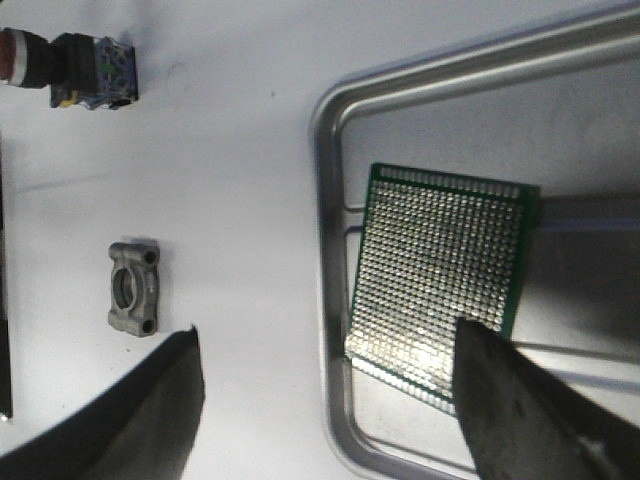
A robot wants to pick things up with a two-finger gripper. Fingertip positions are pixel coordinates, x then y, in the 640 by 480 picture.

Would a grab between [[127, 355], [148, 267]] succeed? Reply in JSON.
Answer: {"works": false, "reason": "finger_hits_object"}

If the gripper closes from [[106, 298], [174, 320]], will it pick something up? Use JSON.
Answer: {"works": true}

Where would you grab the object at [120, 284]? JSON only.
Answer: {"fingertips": [[110, 262], [170, 303]]}

